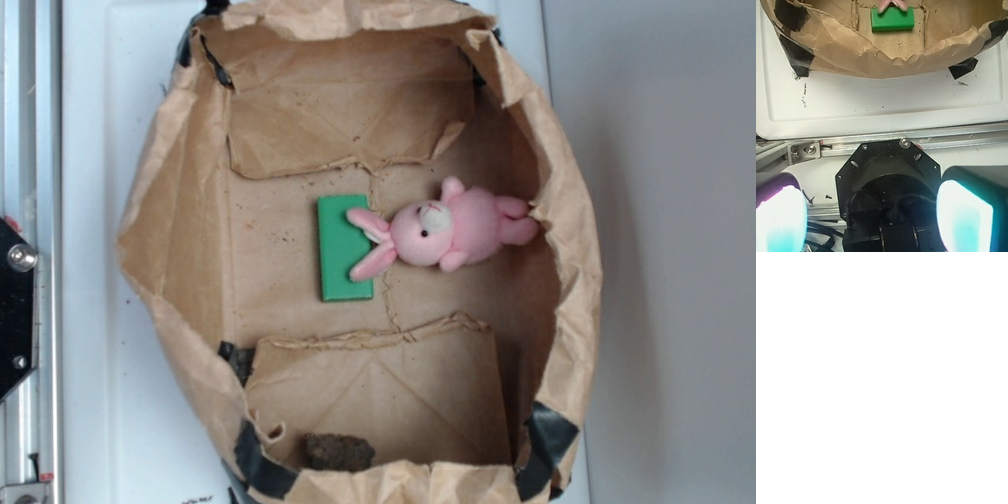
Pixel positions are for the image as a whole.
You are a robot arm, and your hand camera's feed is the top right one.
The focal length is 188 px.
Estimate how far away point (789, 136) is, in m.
0.30
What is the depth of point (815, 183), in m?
0.32
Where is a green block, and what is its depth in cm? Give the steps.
Position in the image: (891, 20)
Endpoints: (871, 20), (914, 18)
Size in pixels = sqrt((914 - 871)^2 + (20 - 18)^2) = 43 px
Physical size ≈ 6.2 cm
Distance = focal length * physical size / size in pixels = 188 * 6.2 / 43 = 27.1 cm
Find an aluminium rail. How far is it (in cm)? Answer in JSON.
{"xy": [845, 146], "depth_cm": 29.9}
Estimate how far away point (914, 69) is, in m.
0.17
